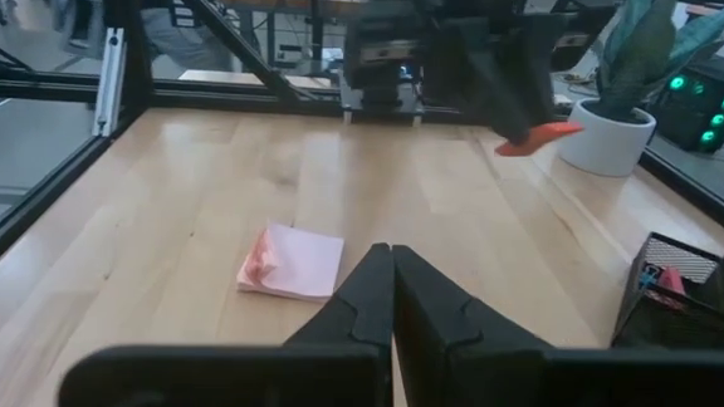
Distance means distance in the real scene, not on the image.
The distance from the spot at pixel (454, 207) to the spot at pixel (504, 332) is 0.39 m.
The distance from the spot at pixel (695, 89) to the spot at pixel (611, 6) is 3.36 m.
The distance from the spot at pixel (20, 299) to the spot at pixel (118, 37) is 0.38 m.
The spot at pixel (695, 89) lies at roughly 2.80 m from the camera.
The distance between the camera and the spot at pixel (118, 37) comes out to 0.52 m.
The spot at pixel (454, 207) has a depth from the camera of 0.44 m.
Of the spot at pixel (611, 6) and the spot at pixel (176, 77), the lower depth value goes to the spot at pixel (611, 6).
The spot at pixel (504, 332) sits 0.06 m from the camera.
